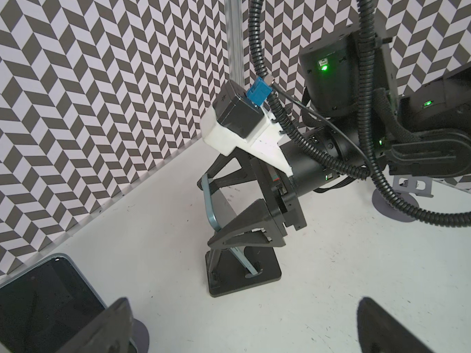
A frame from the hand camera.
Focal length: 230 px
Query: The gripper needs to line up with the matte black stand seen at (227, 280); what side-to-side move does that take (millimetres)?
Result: 16 left
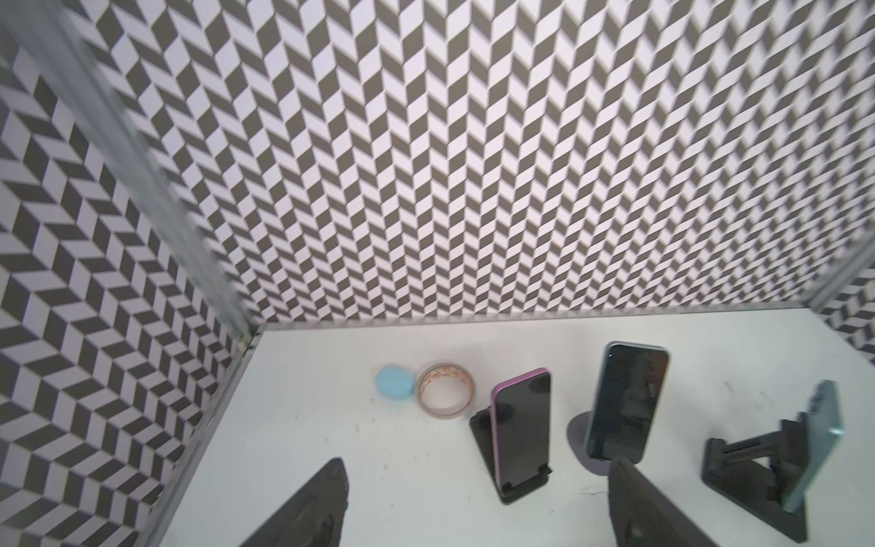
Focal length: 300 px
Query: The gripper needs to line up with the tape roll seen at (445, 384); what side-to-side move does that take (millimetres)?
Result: 35 left
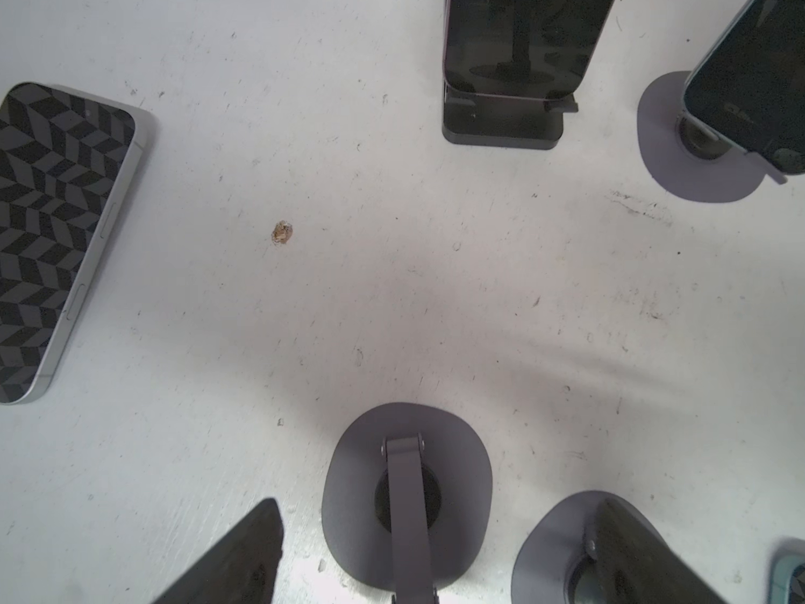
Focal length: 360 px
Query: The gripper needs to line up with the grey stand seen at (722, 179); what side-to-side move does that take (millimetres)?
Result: 183 right
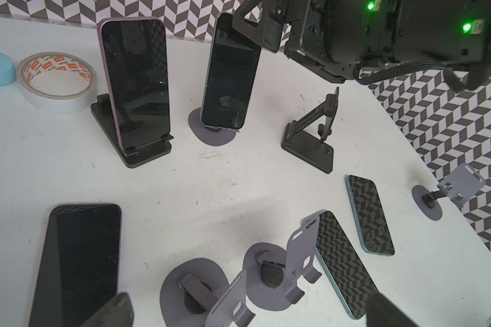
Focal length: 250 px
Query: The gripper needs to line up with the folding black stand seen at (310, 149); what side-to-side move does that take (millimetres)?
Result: 139 right
